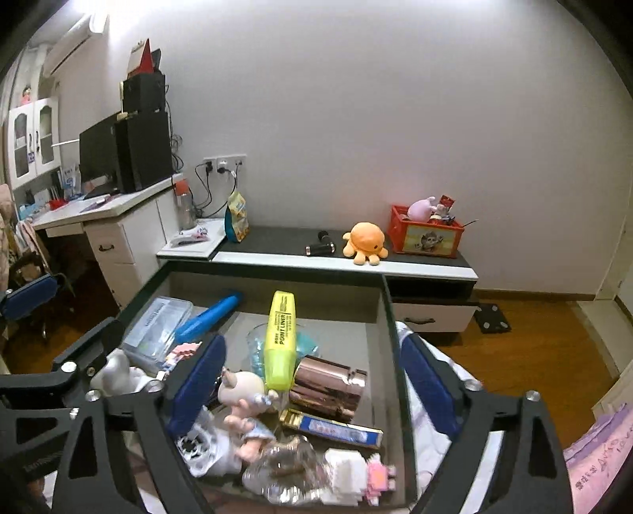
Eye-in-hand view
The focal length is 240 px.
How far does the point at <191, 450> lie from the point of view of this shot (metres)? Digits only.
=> 0.115
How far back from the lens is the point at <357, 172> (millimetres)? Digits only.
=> 1078
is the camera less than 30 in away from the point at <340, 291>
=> Yes.
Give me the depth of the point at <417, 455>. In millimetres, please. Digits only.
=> 144
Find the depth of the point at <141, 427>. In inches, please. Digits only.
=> 1.8
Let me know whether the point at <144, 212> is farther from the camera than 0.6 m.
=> Yes.
